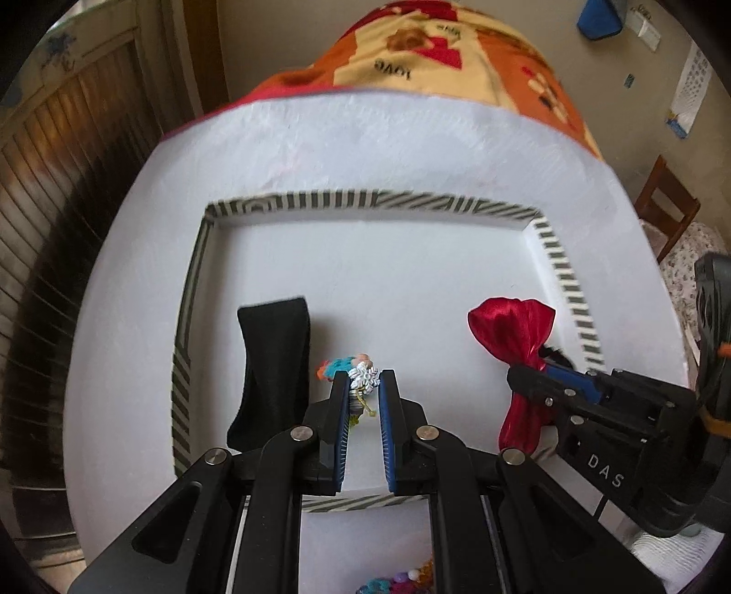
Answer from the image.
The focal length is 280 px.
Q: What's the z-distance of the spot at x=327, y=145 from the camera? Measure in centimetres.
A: Depth: 26.1 centimetres.
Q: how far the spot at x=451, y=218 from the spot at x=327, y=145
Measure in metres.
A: It's about 0.150 metres.
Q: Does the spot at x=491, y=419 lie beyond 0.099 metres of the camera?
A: yes
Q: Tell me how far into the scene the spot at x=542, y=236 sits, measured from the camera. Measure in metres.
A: About 0.247 metres from the camera.
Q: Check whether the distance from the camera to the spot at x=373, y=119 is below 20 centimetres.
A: no
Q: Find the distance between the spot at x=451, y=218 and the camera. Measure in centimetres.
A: It's roughly 25.7 centimetres from the lens.
